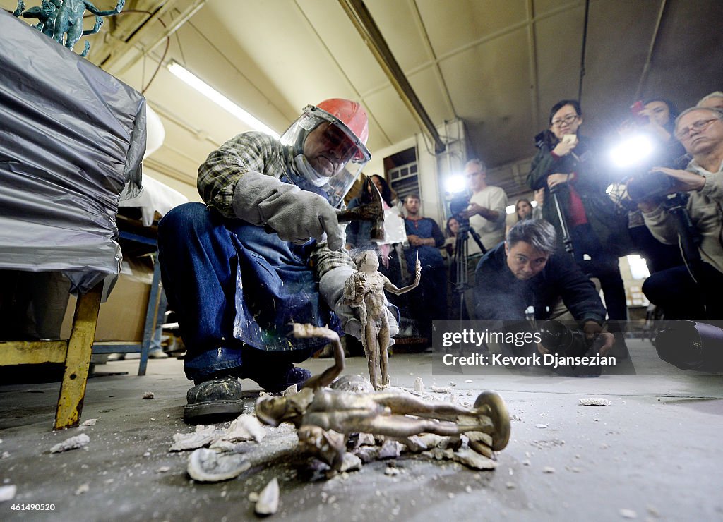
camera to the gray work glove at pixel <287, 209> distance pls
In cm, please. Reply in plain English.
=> From the viewpoint of this photo, the gray work glove at pixel <287, 209> is 87.4 cm away.
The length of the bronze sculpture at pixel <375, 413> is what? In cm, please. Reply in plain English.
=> In the real world, the longest dimension of the bronze sculpture at pixel <375, 413> is about 40.4 cm.
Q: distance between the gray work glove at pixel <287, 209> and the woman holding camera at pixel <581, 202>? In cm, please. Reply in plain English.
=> Straight-line distance, the gray work glove at pixel <287, 209> to the woman holding camera at pixel <581, 202>: 199.2 cm.
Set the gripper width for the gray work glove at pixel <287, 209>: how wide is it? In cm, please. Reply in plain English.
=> The estimated width of the gray work glove at pixel <287, 209> is 13.0 cm.
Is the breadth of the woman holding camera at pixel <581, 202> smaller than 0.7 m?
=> Yes.
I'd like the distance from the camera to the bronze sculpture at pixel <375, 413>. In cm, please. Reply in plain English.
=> From the viewpoint of this photo, the bronze sculpture at pixel <375, 413> is 54.4 cm away.
